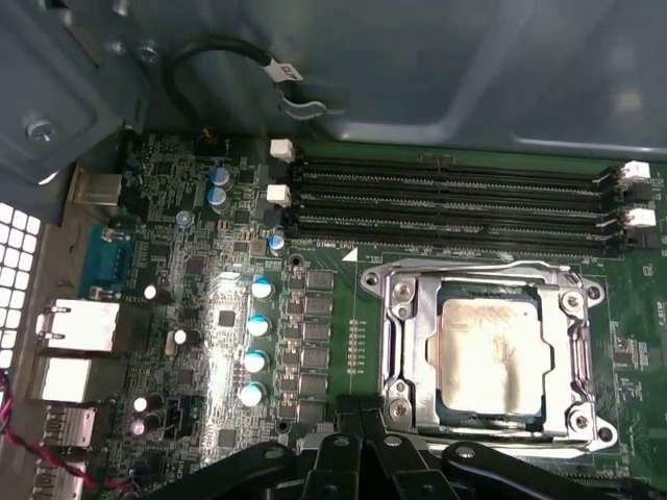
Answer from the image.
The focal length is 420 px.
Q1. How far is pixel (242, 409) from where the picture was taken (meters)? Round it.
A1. 0.16 m

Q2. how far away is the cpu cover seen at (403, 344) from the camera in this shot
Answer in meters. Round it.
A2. 0.16 m

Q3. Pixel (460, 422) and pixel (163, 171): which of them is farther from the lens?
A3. pixel (163, 171)

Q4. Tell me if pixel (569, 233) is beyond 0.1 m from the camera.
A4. yes

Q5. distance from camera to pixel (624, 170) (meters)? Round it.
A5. 0.17 m

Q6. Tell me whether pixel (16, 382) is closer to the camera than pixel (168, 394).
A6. yes

